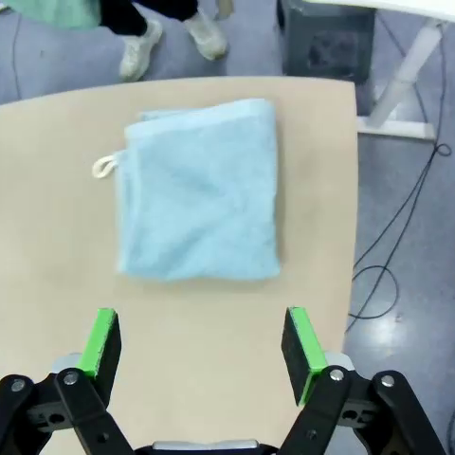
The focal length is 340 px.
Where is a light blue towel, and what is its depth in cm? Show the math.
Pixel: (198, 170)
Edge pixels: (195, 110), (199, 276)
Span in pixels = sqrt((199 - 195)^2 + (276 - 110)^2) = 166 px
Physical span ≈ 17.5 cm
Depth = focal length * physical span / span in pixels = 340 * 17.5 / 166 = 35.8 cm
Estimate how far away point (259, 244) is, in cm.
33.0
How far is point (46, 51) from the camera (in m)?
1.542
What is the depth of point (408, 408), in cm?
8.3
